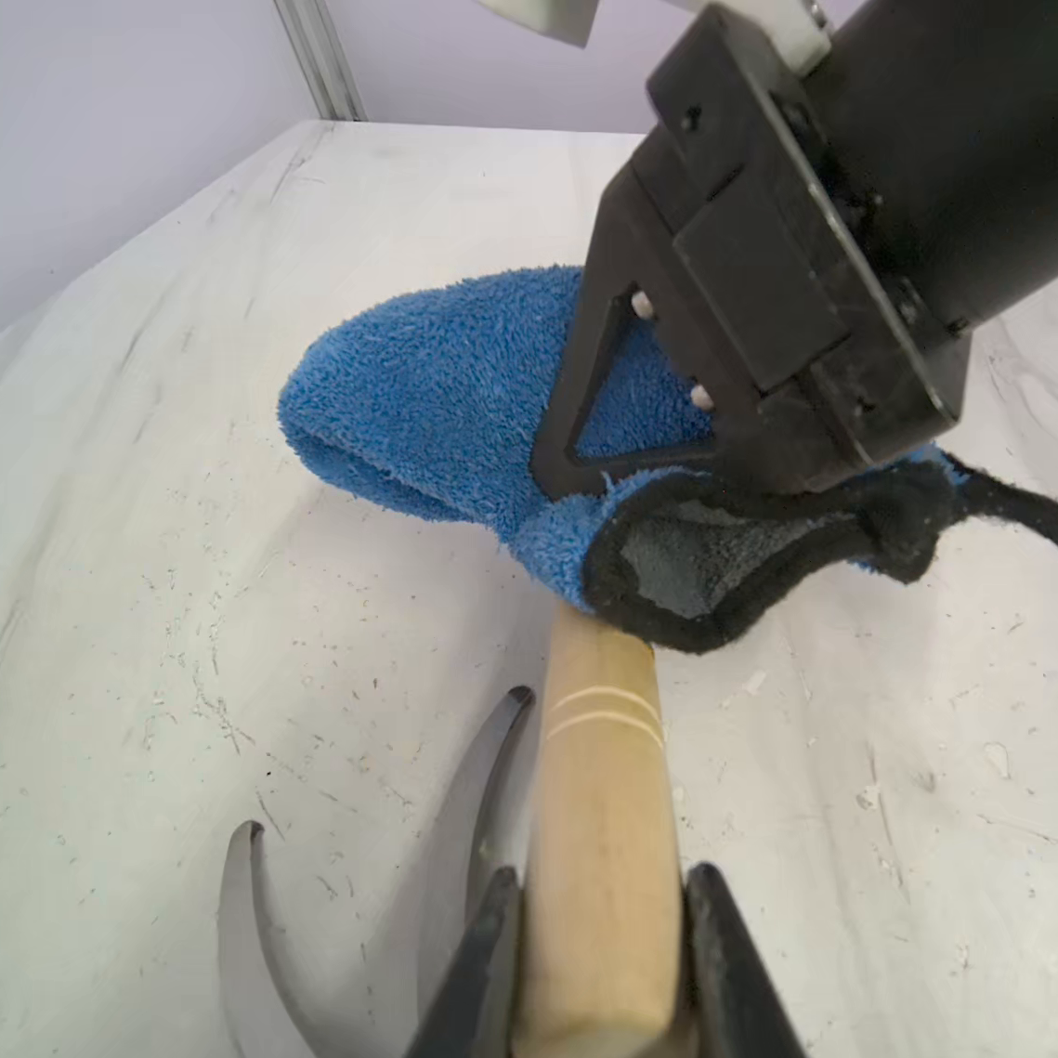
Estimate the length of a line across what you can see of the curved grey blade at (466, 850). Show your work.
Actual size ≈ 2.1 cm
Edge pixels: (426, 843), (494, 855)
Size in the image = √((494 - 426)² + (855 - 843)²) = 69 px
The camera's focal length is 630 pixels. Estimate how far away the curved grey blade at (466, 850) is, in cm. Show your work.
Depth = focal length × actual size / size in the image = 630 × 2.1 / 69 = 19.2 cm
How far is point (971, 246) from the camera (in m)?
0.100
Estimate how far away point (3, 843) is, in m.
0.211
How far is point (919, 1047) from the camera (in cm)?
15.2
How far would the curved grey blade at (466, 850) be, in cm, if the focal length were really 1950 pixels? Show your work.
Depth = focal length × actual size / size in the image = 1950 × 2.1 / 69 = 59.3 cm
